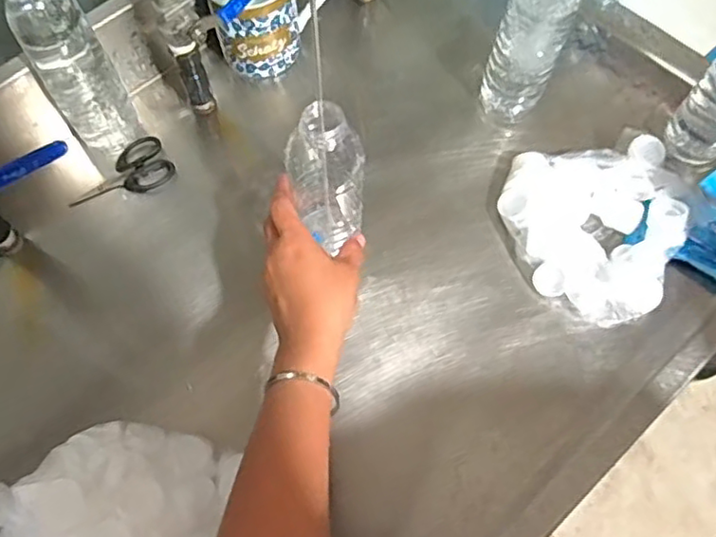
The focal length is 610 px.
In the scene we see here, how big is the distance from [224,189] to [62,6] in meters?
0.218

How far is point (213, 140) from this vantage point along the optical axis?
707mm

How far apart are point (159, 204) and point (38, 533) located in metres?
0.331

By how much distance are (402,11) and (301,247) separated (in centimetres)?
49.1

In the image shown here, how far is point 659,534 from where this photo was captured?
52.13 inches

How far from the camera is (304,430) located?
38.8 centimetres

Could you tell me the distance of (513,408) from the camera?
21.33 inches

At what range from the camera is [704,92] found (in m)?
0.585

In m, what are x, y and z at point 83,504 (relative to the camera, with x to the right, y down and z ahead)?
(-0.192, 0.164, 0.414)

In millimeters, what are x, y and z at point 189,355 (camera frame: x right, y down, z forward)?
(-157, 80, 554)

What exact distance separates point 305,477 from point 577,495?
10.06 inches

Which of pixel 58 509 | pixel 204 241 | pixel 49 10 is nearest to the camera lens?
pixel 58 509

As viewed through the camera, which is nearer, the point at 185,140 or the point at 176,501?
the point at 176,501

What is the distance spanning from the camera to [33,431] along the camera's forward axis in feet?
1.736

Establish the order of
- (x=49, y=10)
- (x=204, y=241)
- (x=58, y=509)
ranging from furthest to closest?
(x=204, y=241), (x=49, y=10), (x=58, y=509)

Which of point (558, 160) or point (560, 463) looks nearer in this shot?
point (560, 463)

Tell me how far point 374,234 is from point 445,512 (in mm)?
256

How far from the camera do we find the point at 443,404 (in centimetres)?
54.1

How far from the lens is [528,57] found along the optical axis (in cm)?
58.9

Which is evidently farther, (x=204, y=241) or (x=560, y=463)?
(x=204, y=241)

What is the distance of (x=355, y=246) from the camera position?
49.9 centimetres

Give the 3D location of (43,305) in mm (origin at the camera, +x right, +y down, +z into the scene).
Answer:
(-316, 38, 591)

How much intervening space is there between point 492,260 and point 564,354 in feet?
0.361
